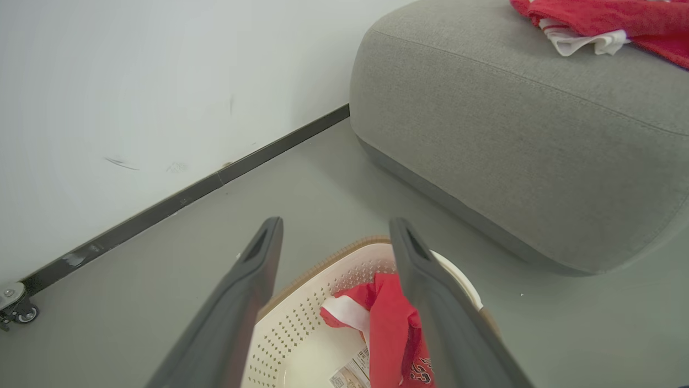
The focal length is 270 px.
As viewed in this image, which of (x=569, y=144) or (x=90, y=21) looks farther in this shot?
(x=90, y=21)

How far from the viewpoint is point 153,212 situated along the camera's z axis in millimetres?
625

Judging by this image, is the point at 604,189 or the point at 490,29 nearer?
the point at 604,189

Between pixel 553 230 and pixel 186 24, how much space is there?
0.694 m

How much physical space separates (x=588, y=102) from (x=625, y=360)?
419mm

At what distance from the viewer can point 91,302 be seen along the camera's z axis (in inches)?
20.30

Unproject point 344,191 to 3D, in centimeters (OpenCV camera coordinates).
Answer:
(0.0, -0.6, 67.5)

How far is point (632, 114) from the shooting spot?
276 millimetres

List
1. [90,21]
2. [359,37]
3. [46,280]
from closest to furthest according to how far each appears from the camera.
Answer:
[90,21] < [46,280] < [359,37]

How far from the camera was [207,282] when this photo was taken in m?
0.534

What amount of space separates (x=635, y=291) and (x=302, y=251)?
63.5cm

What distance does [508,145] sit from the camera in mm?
369

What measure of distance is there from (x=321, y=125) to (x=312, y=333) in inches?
23.18

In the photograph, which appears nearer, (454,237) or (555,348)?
(555,348)

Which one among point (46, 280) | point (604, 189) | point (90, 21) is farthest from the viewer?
point (46, 280)

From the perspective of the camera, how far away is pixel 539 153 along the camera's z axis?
1.126 ft

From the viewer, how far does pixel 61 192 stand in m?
0.483

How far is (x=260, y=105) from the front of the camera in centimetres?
66.2

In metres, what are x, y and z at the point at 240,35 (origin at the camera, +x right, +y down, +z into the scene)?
(-0.216, -0.329, 0.544)

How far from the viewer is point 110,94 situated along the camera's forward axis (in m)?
0.455

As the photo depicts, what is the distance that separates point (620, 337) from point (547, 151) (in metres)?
0.367

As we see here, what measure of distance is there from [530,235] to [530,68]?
0.789 ft

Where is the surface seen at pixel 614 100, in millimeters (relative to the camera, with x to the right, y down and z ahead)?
(299, -104, 286)
